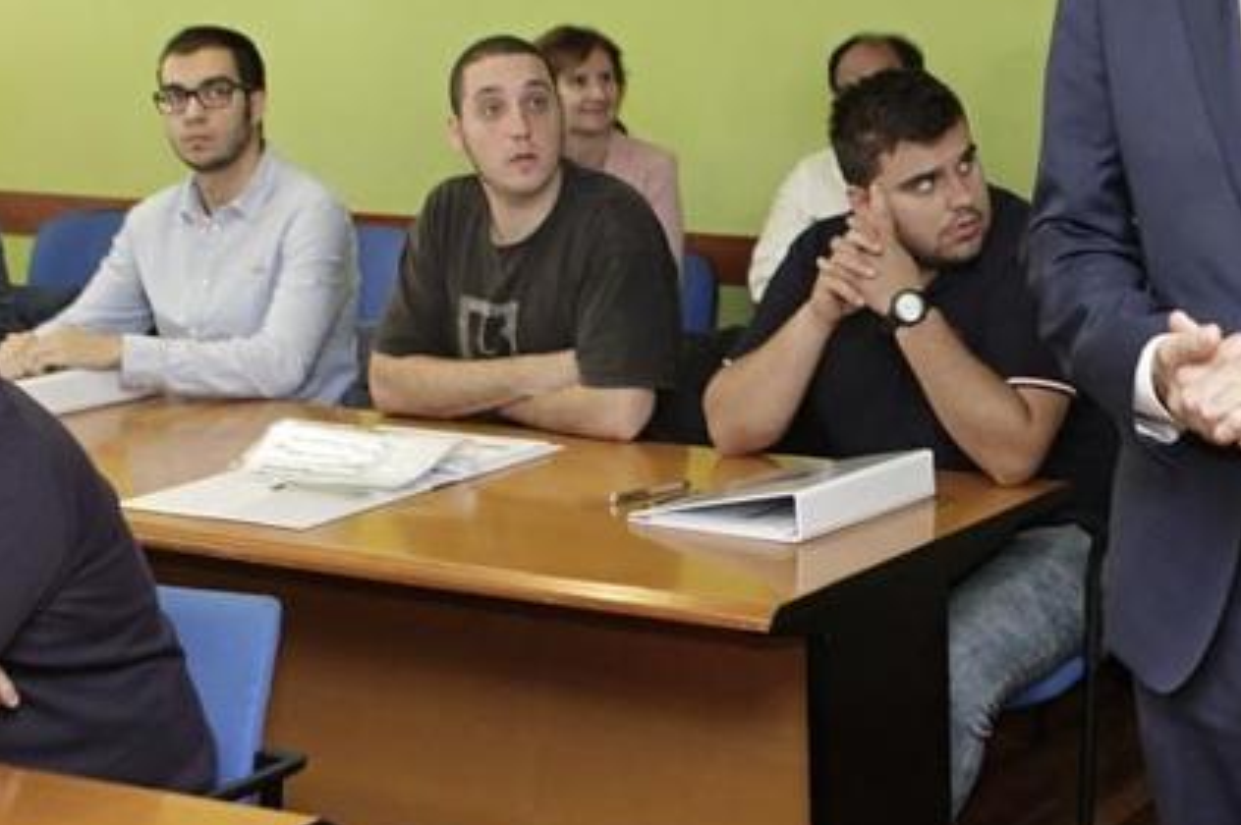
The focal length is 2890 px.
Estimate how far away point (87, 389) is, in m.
5.029
